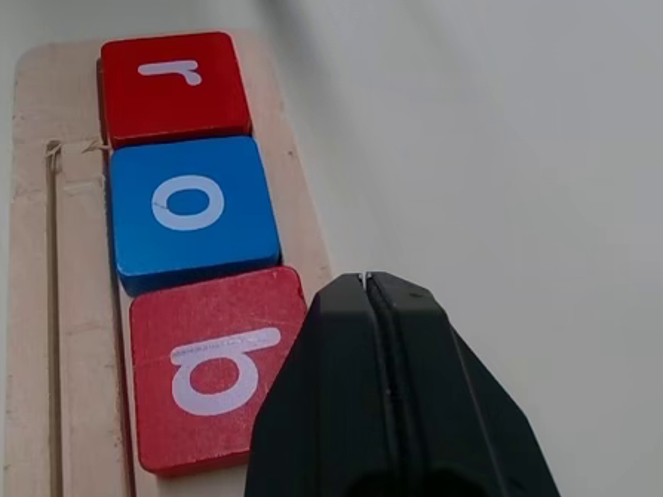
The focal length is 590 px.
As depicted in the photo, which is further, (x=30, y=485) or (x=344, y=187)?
(x=344, y=187)

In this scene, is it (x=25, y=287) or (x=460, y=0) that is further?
(x=460, y=0)

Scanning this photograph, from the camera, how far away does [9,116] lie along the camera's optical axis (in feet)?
0.492

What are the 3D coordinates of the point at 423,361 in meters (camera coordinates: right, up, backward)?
(0.011, -0.013, -0.070)

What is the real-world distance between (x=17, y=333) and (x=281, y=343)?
5.0cm

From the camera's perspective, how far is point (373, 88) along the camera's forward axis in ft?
0.550

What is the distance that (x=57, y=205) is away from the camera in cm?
12.0

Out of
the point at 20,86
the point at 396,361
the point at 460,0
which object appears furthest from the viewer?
the point at 460,0

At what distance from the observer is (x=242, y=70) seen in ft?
0.463

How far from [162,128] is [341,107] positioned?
2.24 inches

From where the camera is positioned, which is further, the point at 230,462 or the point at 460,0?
the point at 460,0

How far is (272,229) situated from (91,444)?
50mm

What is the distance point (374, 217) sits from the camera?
14.5 cm

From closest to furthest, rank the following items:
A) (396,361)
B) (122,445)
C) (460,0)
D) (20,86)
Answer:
1. (396,361)
2. (122,445)
3. (20,86)
4. (460,0)

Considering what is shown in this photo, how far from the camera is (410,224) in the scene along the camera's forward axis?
144 millimetres

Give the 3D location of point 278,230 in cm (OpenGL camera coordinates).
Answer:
(-1.1, 0.4, -11.5)

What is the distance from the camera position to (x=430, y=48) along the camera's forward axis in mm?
177

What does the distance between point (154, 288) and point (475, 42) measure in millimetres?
127

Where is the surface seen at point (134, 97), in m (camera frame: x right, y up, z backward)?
(-0.044, 0.034, -0.127)

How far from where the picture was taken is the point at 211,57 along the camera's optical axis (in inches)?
5.31

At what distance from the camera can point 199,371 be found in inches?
3.86

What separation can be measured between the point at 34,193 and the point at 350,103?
0.281ft

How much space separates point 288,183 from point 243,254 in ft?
0.081
